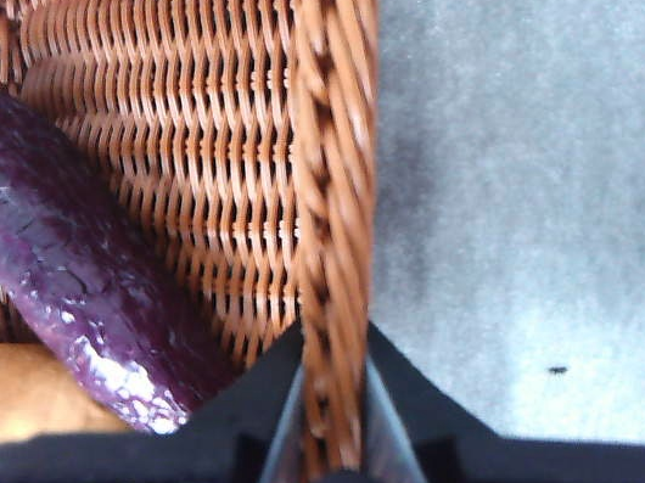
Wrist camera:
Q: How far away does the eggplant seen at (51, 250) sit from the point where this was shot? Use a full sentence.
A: Relative to the camera, the eggplant seen at (51, 250) sits at a depth of 15.9 centimetres.
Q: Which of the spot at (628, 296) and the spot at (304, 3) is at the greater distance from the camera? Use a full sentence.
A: Between the spot at (304, 3) and the spot at (628, 296), the one that lies farther from the camera is the spot at (628, 296).
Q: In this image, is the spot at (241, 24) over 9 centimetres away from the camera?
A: Yes
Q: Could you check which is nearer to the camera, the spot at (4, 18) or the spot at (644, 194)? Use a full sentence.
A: For the spot at (4, 18) versus the spot at (644, 194), closer to the camera is the spot at (644, 194).
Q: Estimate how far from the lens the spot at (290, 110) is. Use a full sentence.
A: Along the camera's viewing axis, the spot at (290, 110) is 15.7 centimetres out.
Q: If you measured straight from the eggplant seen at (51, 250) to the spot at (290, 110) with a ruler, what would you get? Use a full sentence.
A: The 3D distance between the eggplant seen at (51, 250) and the spot at (290, 110) comes to 7.8 centimetres.
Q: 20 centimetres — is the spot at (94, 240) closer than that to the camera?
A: Yes
